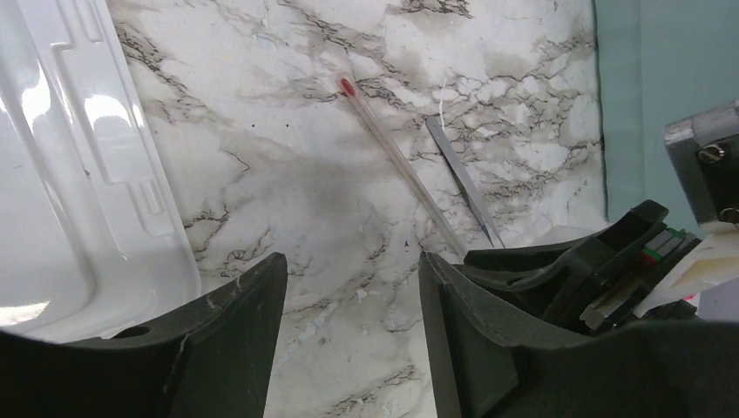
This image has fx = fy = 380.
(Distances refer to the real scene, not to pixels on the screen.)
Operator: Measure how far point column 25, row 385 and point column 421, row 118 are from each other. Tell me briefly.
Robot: Just about 24.2 cm.
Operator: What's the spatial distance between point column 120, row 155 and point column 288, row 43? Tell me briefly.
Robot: Around 10.2 cm.
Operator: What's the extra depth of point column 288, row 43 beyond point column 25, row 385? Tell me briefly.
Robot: Roughly 16.5 cm farther from the camera.
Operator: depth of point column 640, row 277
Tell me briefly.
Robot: Around 15.0 cm.
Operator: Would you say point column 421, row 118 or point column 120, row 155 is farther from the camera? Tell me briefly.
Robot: Farther: point column 421, row 118
